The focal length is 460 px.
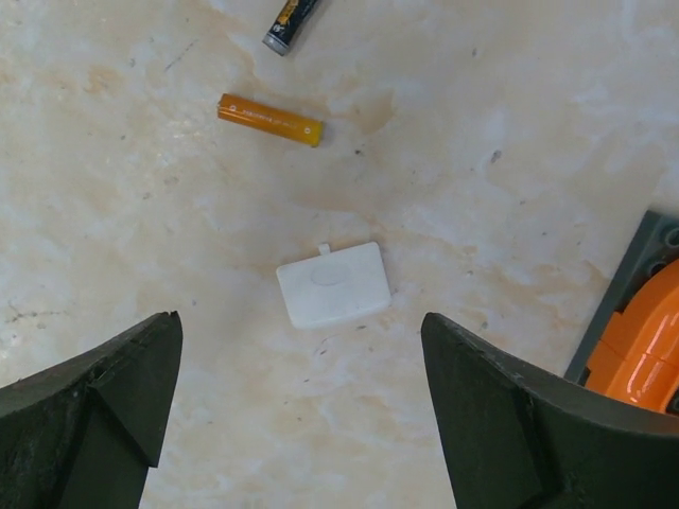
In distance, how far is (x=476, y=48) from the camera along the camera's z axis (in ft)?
0.622

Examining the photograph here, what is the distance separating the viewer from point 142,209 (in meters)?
0.201

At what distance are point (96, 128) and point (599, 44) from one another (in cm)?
21.2

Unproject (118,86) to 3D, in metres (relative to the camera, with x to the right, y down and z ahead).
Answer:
(-0.091, -0.069, 0.183)

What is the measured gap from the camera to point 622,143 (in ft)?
0.682

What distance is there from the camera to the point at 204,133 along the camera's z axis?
0.192m

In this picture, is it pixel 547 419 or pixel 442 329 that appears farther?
pixel 442 329

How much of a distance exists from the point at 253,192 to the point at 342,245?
0.155ft

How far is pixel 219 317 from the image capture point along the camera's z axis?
22.2cm

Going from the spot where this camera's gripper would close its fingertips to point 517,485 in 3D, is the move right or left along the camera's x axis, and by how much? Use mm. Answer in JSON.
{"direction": "right", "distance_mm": 45}

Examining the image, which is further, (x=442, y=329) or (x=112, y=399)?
(x=442, y=329)

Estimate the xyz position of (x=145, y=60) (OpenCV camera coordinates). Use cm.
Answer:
(-7.9, -7.8, 18.1)

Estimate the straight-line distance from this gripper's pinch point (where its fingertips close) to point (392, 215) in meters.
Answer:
0.083

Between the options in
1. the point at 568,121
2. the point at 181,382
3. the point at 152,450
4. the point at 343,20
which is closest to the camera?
the point at 152,450

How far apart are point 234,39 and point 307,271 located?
0.337 ft

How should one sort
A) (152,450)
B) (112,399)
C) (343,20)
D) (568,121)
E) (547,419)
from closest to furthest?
1. (547,419)
2. (112,399)
3. (152,450)
4. (343,20)
5. (568,121)

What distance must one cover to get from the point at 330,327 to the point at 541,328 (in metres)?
0.107

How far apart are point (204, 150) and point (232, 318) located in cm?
8.2

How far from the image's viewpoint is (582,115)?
0.202 metres

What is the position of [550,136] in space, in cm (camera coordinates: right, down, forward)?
(9.1, -5.1, 20.4)

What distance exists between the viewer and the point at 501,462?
0.294 ft

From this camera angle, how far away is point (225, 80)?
186 mm

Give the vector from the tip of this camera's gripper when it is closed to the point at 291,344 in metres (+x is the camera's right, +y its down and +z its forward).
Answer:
(-0.011, 0.024, 0.082)

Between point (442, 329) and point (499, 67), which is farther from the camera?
point (499, 67)

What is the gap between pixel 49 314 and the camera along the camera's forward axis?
0.215m

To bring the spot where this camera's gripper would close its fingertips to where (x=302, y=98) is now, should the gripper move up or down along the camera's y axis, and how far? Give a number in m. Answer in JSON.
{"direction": "up", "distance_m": 0.087}

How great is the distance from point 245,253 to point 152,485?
0.155 m
